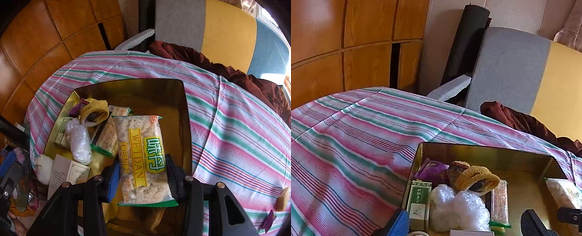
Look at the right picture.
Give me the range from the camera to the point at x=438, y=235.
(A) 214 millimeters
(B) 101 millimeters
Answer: (A) 214 millimeters
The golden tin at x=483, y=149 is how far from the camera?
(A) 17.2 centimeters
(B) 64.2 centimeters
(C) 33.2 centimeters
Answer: (C) 33.2 centimeters
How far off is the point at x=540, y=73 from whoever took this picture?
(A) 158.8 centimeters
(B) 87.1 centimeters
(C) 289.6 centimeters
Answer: (B) 87.1 centimeters
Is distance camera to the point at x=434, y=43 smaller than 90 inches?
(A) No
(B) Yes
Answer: (B) Yes
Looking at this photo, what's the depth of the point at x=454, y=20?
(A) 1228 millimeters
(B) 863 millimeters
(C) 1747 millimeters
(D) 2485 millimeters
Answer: (A) 1228 millimeters
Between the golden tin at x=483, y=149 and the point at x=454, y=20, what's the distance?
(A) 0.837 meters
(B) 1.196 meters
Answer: (B) 1.196 meters
